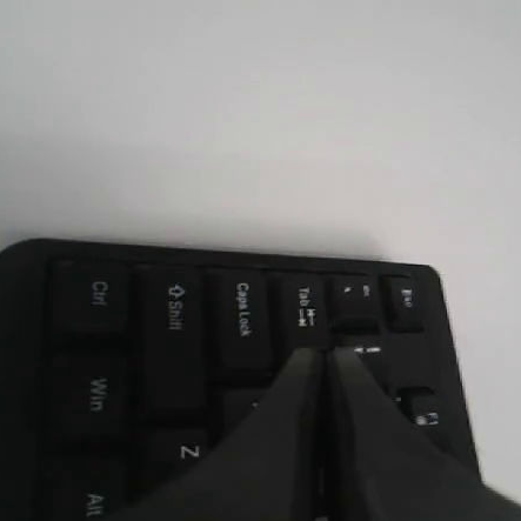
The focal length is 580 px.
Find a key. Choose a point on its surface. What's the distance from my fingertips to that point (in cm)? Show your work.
Where the fingertips would meet: pixel (323, 421), depth ≈ 12.0 cm
Key: pixel (89, 291), depth ≈ 14.5 cm
Forward = object depth − fingertip depth = 14.5 − 12.0 = 2.5 cm
Right of the fingertips ≈ -5.8 cm
Down from the fingertips ≈ -2.6 cm
Total distance = √(forward² + right² + down²) = √(2.5² + (-5.8)² + (-2.6)²) = 6.8 cm
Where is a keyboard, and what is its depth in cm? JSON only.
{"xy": [113, 361], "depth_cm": 14.1}
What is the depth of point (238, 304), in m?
0.16
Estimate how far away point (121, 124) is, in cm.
18.7
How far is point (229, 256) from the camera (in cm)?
17.0
